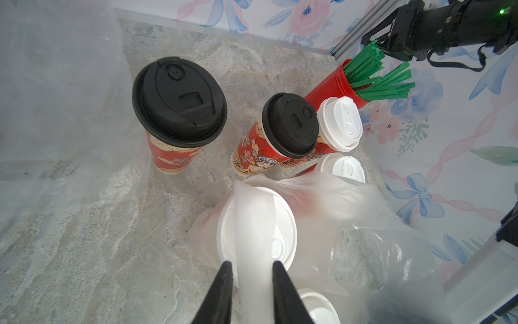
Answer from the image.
Input: how far is the white lid at (x=319, y=307) off the gripper line vertically in the hand cam
Answer in cm. Return JSON. Count down as positive.
Output: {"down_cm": 11.3}
Input: What is the remaining forward travel for the fingers to reach the white lid at (x=319, y=307)? Answer in cm. Return JSON.
Output: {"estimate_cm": 3.9}
Input: Determine the left-right offset of the white lid at (x=319, y=307) from the fingertips. Answer in cm. Return JSON. Use signs: + is left.
Output: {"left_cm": -6.4}
